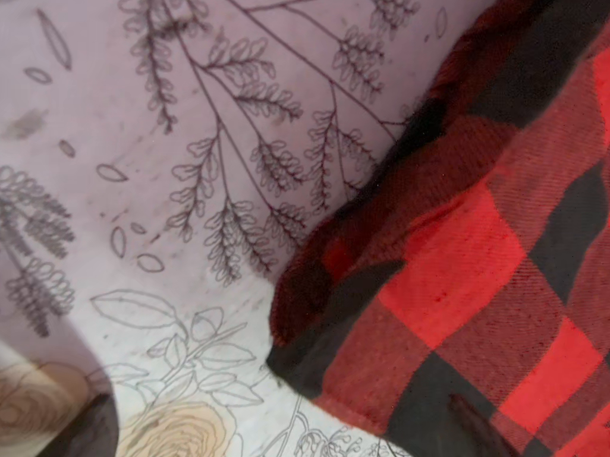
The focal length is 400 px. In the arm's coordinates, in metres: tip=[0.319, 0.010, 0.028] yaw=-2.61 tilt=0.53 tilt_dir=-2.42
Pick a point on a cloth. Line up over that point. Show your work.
Cloth: pixel (587, 254)
Going straight down, the gripper lands at: (240, 356)
Offset right in the picture ~ 0.110 m
Offset up in the picture ~ 0.014 m
Picture right, in the arm's axes = (cos(yaw), sin(yaw)) = (cos(-2.61), sin(-2.61)) = (-0.862, -0.507)
Picture up, in the arm's axes = (-sin(yaw), cos(yaw)) = (0.507, -0.862)
Move = offset right * picture right + offset up * picture up = 0.110 * (-0.862, -0.507) + 0.014 * (0.507, -0.862) = (-0.088, -0.068) m
Target = tip + move = (0.319, 0.010) + (-0.088, -0.068) = (0.231, -0.058) m
Distance to move = sqrt((-0.088)**2 + (-0.068)**2) = 0.111 m
Lined up before the move (within 0.02 m)? 0.111 >= 0.02, so no
